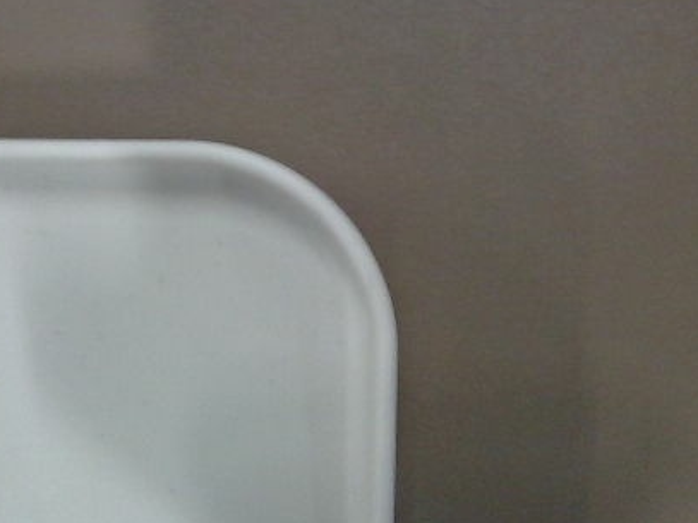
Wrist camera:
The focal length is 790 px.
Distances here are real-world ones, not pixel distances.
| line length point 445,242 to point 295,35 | 4.9 centimeters |
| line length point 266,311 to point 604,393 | 6.9 centimeters |
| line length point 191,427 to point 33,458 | 3.6 centimeters |
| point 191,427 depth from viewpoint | 16.6 centimeters |
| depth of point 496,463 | 16.6 centimeters |
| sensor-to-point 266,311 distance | 16.1 centimeters |
